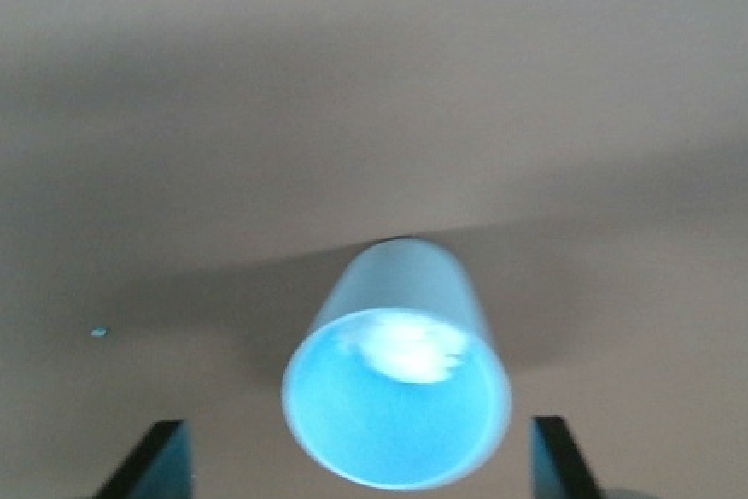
The distance separating the paler blue cup at pixel (397, 385) from the fingertips is 0.121 metres.
